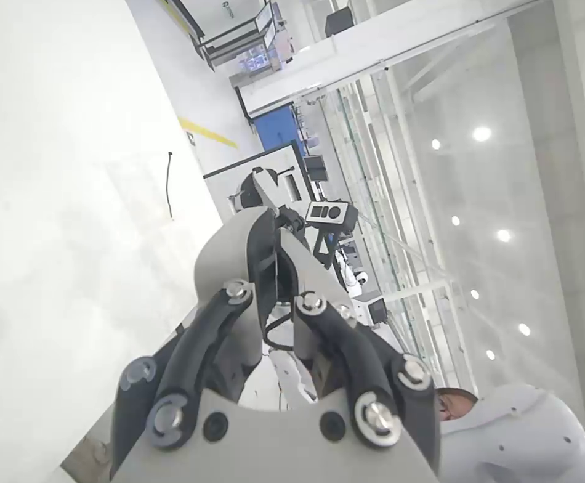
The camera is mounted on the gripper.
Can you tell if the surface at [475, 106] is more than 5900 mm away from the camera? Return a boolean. false
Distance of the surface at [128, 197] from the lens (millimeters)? I'd say 333 mm.
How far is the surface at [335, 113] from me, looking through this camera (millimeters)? Somewhere near 4859 mm.
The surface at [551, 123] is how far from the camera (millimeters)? Estimated at 2585 mm.
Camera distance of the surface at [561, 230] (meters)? Its depth is about 2.851 m.
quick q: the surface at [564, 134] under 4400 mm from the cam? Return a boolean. true
